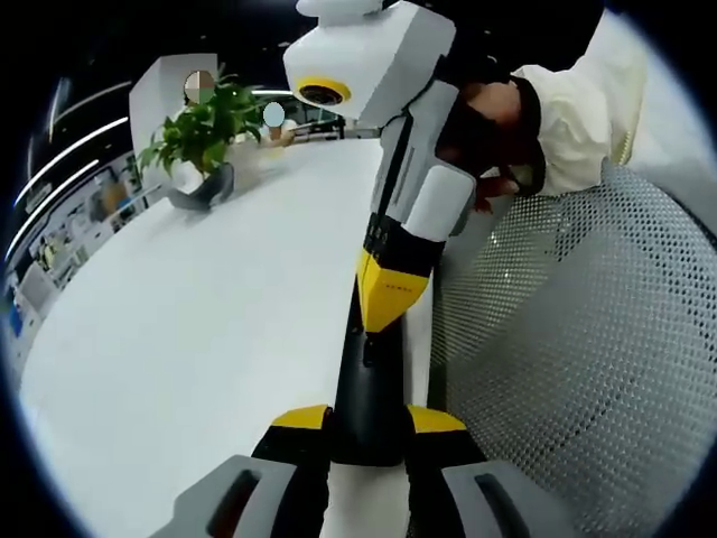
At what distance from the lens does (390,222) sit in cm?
9.5

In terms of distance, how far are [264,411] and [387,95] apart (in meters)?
0.184

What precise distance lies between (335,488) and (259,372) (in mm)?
91

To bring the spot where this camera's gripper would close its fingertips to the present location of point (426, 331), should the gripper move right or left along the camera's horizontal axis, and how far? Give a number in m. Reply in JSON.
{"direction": "right", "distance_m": 0.043}

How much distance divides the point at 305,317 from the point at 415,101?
16.3cm

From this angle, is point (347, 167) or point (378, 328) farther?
point (347, 167)

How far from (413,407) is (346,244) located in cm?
19.6

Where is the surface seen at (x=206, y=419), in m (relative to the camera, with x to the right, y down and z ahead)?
(-0.109, 0.088, 0.111)

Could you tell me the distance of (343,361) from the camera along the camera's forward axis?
0.439ft

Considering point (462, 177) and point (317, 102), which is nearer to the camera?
point (462, 177)

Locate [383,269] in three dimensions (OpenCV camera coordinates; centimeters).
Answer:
(0.6, -0.8, 10.1)

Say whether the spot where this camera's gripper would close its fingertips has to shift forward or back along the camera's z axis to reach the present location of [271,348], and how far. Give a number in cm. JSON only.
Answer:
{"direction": "forward", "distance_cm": 3.4}

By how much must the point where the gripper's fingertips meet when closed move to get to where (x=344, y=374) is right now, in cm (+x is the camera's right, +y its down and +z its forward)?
(-1.2, -0.1, 0.3)

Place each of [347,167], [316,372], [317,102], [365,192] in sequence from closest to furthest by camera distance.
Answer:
[317,102] < [316,372] < [365,192] < [347,167]

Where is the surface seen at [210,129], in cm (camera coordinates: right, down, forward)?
(-35.9, -35.4, 34.9)

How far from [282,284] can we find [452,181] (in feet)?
0.595

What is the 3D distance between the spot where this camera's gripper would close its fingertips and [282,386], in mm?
57

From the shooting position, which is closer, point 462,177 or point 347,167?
point 462,177

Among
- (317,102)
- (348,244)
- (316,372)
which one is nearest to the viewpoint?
(317,102)

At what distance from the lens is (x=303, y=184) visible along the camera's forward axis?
0.462 m

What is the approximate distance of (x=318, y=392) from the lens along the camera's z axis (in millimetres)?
133

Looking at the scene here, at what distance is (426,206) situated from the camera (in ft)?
0.265

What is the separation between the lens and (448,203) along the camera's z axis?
0.079m

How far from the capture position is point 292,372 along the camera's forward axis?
0.144 meters

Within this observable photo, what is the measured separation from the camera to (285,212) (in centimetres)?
34.5

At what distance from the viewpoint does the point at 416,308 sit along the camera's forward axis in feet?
0.603

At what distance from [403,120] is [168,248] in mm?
423
